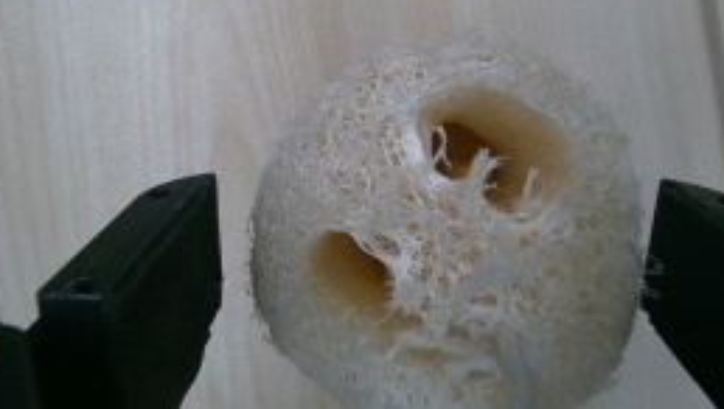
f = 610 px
| deeper of the surface at (520, 365) and the surface at (714, 107) | the surface at (714, 107) |
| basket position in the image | not in frame |
| the surface at (674, 79)–the surface at (79, 29) distance | 169 millimetres |
